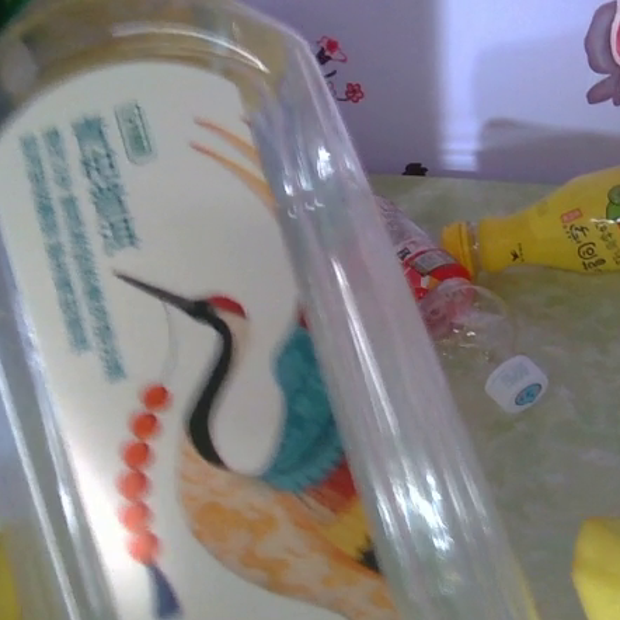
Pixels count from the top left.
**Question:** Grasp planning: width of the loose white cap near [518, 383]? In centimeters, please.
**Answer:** roughly 3.0 centimeters

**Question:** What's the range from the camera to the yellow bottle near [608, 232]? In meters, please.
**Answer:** roughly 0.341 meters

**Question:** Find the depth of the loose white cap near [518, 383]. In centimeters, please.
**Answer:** roughly 29.8 centimeters

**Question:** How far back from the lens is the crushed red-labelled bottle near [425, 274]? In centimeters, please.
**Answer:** roughly 34.7 centimeters

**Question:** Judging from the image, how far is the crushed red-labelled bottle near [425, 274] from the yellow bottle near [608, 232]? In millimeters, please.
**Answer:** roughly 117 millimeters

